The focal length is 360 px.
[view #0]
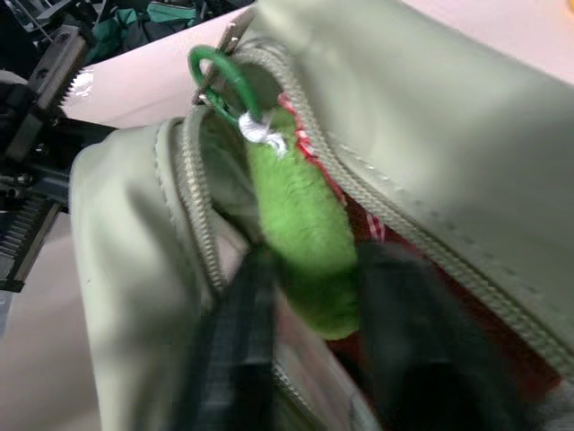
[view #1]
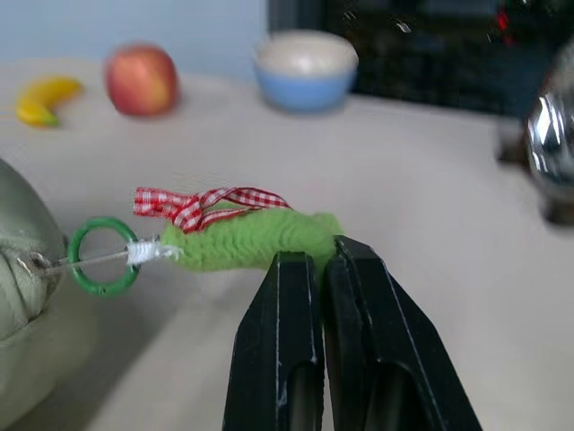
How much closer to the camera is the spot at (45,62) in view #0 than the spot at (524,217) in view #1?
16.1cm.
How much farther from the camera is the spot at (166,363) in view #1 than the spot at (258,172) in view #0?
10.3cm.
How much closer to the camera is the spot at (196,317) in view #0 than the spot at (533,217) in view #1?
22.3cm.
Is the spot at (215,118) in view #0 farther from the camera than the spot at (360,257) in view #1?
Yes.
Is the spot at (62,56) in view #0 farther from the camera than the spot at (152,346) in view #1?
No.
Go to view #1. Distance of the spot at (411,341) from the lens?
Roughly 6.0cm.
